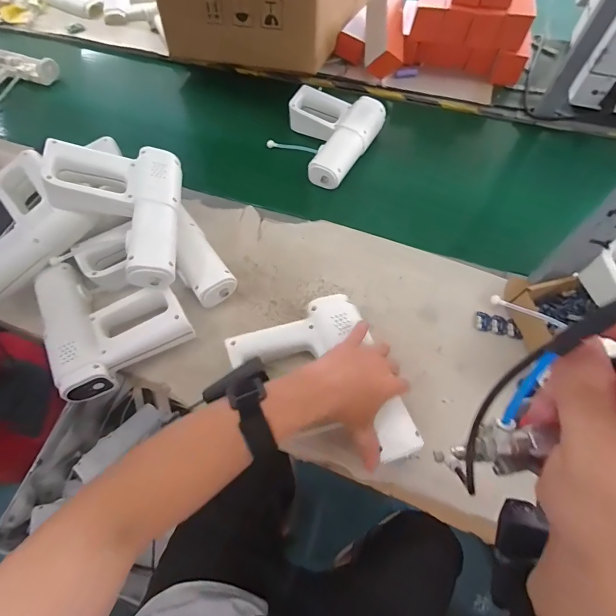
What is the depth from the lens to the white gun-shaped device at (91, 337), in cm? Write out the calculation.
Edges: (44, 332), (195, 332)
Real size across the view ≈ 22.0 cm
Apparent size = 195 - 44 = 151 px
Focal length ≈ 370 px
Distance from the camera = focal length · real size / apparent size = 370 · 22.0 / 151 = 53.9 cm
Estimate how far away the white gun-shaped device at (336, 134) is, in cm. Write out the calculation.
Edges: (327, 93), (327, 189)
Real size across the view ≈ 19.0 cm
Apparent size = 189 - 93 = 96 px
Distance from the camera = focal length · real size / apparent size = 370 · 19.0 / 96 = 73.2 cm
